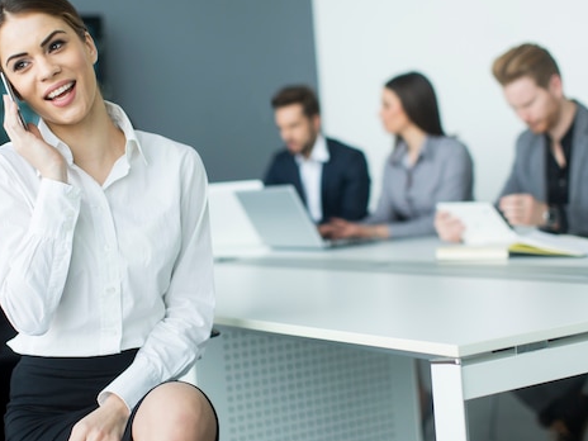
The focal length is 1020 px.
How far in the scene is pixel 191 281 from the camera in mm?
2031

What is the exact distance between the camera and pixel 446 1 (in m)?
5.45

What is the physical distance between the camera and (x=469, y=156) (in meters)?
4.38

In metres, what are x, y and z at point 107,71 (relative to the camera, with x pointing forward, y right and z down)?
(5.49, -1.01, -0.81)

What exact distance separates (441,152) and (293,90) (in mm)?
886

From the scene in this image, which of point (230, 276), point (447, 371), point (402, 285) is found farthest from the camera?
point (230, 276)

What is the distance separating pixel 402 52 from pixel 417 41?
0.14 m

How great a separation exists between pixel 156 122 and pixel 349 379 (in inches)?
116

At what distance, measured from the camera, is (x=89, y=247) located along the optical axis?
1893 millimetres

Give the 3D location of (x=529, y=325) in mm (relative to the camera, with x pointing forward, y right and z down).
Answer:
(1802, 412, 183)

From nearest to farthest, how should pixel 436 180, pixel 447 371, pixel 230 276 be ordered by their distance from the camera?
1. pixel 447 371
2. pixel 230 276
3. pixel 436 180

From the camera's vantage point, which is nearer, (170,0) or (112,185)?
(112,185)

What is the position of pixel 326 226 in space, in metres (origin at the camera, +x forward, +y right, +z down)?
(4.01, 0.13, 0.02)

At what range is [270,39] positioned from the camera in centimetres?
614

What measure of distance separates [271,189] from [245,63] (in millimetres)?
2658

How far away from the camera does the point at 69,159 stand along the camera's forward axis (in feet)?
6.39

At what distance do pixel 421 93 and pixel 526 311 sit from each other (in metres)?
2.55

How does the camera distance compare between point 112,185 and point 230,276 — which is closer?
point 112,185

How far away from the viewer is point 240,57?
19.7ft

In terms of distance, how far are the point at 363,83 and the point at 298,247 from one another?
2.54m

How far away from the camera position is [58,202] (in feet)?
5.92

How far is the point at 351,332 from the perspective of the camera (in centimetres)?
192

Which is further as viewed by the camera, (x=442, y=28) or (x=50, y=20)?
(x=442, y=28)
